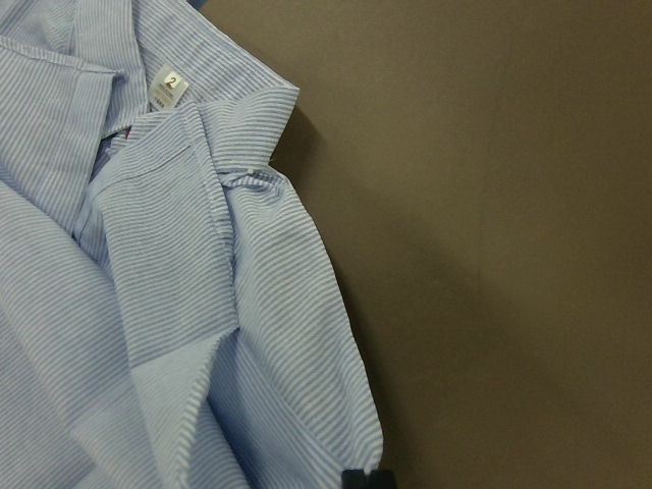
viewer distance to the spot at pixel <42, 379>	20.0 centimeters
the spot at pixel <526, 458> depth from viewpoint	21.5 centimeters
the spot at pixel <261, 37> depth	27.4 centimeters
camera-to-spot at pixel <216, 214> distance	21.1 centimeters
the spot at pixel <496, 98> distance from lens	23.9 centimeters
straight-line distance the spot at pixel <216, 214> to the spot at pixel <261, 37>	12.5 centimeters
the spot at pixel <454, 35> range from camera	24.8 centimeters
